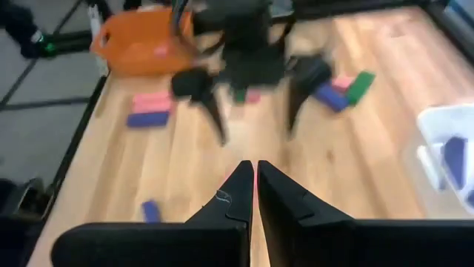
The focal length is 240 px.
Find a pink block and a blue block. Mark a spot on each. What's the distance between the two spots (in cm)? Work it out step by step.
Pink block: pixel (343, 81), depth ≈ 42.9 cm
Blue block: pixel (141, 119), depth ≈ 45.0 cm
Gap across the image ≈ 37.5 cm
Depth gap = 45.0 - 42.9 = 2.1 cm
Straight-line distance = √(gap across the image² + depth gap²) = √(37.5² + 2.1²) = 37.6 cm
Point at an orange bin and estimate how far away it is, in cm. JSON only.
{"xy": [138, 47], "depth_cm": 59.8}
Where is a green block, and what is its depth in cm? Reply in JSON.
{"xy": [359, 86], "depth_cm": 41.7}
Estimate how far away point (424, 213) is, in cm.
30.1
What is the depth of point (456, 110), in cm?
29.2
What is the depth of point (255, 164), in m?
0.374
